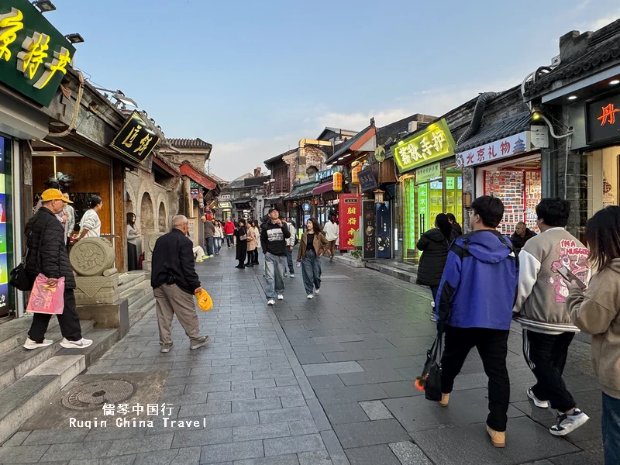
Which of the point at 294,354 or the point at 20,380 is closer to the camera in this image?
the point at 20,380

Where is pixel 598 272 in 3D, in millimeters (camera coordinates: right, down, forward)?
(1581, 219, 2172)

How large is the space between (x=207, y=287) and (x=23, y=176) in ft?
17.6

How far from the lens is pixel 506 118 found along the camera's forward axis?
8391 mm

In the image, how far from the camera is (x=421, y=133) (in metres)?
11.0

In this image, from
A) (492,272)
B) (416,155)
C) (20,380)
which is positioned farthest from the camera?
(416,155)

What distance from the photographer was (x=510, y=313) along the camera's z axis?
9.78 feet

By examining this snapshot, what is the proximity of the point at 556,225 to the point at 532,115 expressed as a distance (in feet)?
14.7

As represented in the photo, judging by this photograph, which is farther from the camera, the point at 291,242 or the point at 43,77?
the point at 291,242

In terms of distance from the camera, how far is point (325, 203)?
22938 mm

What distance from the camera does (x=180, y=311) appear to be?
5.16 metres

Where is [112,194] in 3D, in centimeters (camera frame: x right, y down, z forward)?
(-450, -86, 905)

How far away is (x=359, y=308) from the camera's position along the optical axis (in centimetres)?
760

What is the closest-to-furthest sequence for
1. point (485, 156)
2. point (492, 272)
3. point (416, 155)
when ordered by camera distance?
1. point (492, 272)
2. point (485, 156)
3. point (416, 155)

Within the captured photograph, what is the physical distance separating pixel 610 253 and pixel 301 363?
136 inches

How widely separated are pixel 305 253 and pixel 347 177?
34.7 feet

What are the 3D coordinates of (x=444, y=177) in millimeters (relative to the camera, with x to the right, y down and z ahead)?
(3603, -1485, 10625)

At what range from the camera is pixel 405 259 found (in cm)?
1307

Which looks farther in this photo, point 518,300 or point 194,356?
point 194,356

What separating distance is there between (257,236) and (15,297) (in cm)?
1013

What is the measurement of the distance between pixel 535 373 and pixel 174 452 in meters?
2.94

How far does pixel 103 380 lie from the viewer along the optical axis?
4207mm

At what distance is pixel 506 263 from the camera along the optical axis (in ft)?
9.93
